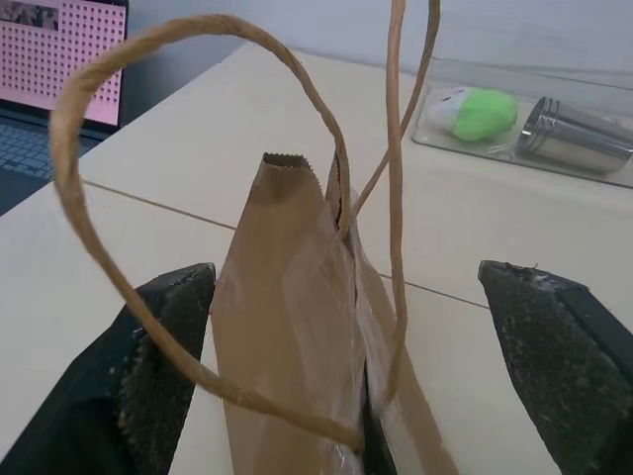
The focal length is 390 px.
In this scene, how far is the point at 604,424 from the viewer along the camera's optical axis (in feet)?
0.199

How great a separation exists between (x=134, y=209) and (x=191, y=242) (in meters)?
0.068

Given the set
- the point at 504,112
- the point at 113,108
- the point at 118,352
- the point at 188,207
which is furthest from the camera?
the point at 113,108

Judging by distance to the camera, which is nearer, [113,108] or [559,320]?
[559,320]

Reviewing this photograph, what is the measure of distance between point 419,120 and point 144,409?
45.1 cm

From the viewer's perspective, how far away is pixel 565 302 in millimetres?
71

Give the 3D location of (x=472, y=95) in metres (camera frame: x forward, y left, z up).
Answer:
(0.427, -0.171, 0.159)

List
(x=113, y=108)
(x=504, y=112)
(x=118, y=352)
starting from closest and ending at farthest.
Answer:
(x=118, y=352) < (x=504, y=112) < (x=113, y=108)

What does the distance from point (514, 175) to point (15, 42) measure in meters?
0.944

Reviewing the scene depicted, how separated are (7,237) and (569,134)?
523 millimetres

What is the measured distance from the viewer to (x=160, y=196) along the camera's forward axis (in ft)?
1.134

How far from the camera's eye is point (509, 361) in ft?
0.287

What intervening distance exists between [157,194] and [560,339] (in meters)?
0.339

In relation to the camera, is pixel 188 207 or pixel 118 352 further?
pixel 188 207

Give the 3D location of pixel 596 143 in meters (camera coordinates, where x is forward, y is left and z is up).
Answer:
(0.395, -0.287, 0.098)

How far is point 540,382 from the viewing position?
0.248 ft

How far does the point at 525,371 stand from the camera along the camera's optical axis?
8.1cm

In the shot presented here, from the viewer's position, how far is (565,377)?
0.225 feet

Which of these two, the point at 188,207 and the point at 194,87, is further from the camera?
the point at 194,87

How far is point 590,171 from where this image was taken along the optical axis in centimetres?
41.0

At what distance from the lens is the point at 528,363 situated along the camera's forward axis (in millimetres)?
80

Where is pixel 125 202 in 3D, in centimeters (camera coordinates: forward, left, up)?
(33.7, 16.6, 3.2)
